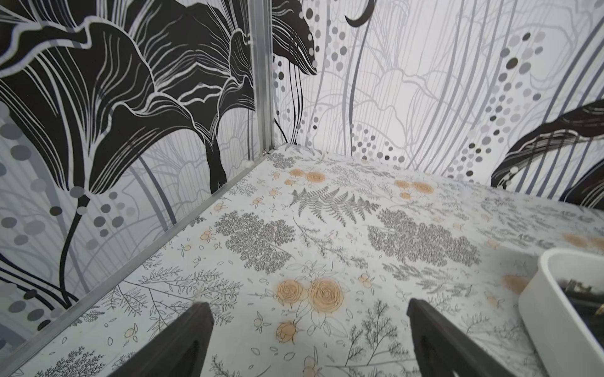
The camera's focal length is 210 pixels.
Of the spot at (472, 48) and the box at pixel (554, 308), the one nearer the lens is the box at pixel (554, 308).
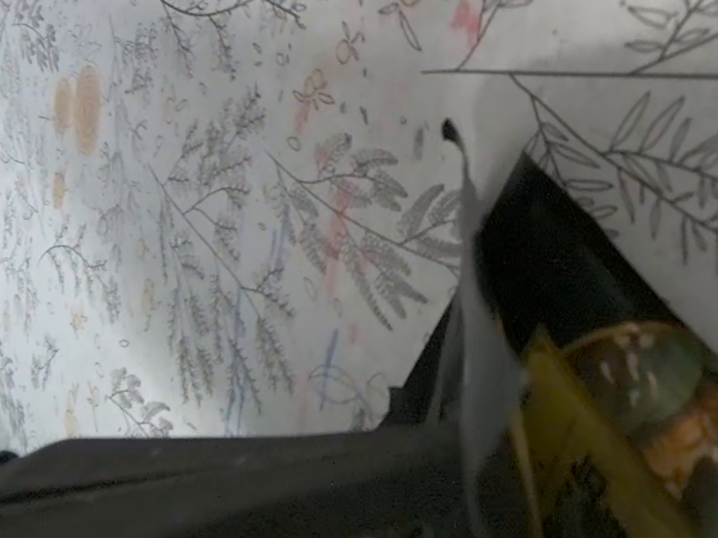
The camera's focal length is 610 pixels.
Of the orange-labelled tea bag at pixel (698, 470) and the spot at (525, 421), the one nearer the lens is the orange-labelled tea bag at pixel (698, 470).
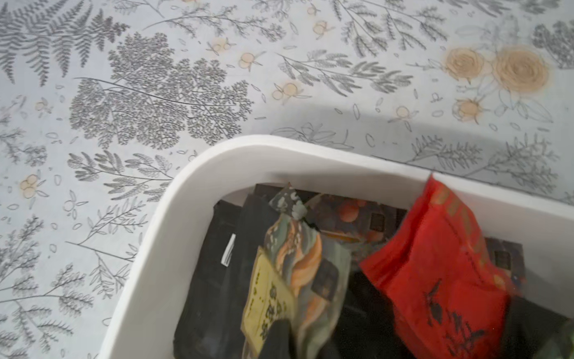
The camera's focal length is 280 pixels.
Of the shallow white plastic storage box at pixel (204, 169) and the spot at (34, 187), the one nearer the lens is the shallow white plastic storage box at pixel (204, 169).
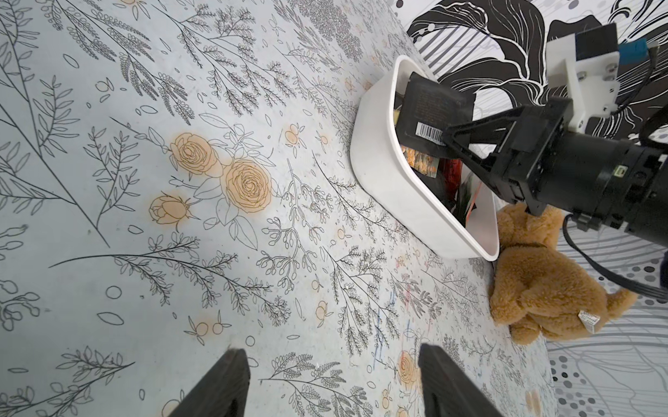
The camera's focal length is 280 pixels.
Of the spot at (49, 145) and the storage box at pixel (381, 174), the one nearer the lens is the spot at (49, 145).
